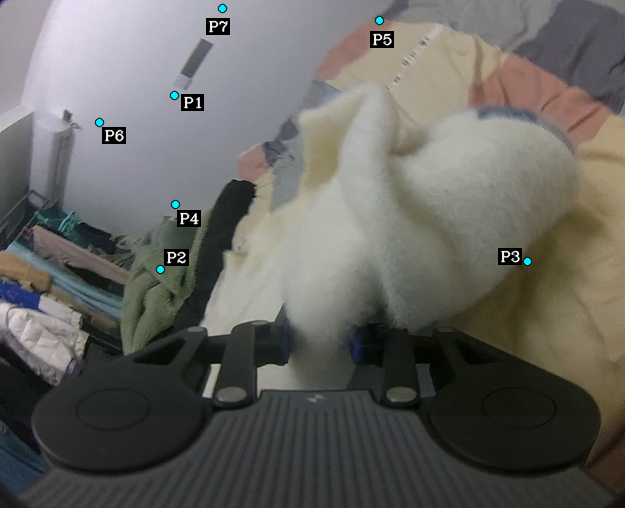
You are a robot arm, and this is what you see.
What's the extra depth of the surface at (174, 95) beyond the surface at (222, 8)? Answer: 12.5 inches
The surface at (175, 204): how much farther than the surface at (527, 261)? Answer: 75.5 inches
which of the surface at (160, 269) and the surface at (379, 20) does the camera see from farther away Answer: the surface at (160, 269)
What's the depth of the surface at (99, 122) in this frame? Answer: 60.5 inches
